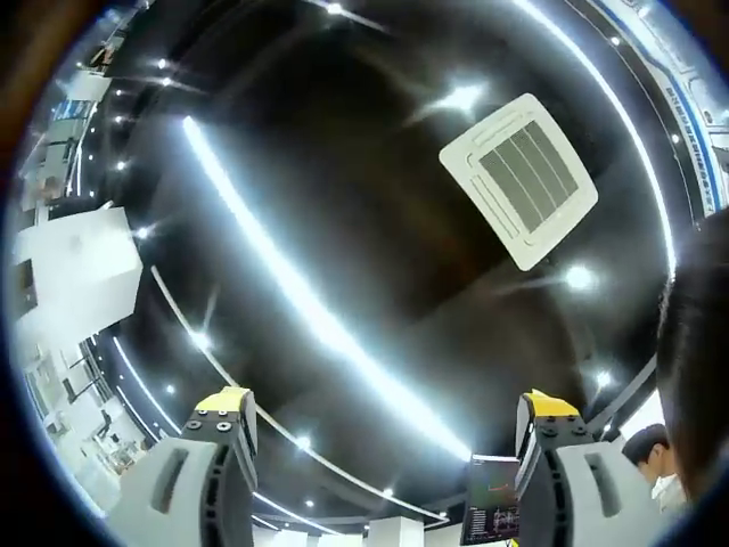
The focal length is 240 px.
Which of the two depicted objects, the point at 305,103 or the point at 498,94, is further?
the point at 305,103

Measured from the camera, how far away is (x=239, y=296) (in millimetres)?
2110

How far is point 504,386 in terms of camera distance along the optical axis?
206.3 cm

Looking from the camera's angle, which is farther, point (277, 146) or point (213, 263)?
point (213, 263)

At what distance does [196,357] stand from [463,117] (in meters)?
3.924

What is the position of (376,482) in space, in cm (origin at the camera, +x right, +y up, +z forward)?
(-8.6, -298.3, 264.0)

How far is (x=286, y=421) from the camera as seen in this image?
8.188 ft

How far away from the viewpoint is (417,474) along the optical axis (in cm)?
251.7

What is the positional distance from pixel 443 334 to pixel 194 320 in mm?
2850

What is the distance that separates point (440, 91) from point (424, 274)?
59.33 inches

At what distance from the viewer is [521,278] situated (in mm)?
1779

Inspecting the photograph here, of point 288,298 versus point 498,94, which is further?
point 288,298

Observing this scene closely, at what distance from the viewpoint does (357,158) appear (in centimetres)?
168.5

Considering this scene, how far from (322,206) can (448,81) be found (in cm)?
148.0

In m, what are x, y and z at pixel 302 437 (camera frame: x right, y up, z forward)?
(-0.983, -1.918, 2.395)

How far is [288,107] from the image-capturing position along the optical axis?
5.210 ft

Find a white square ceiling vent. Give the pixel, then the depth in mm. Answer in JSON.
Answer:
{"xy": [521, 178], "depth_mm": 1205}

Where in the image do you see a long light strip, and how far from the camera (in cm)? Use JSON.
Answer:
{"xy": [308, 307], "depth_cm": 161.9}

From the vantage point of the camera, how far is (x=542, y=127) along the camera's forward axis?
42.01 inches
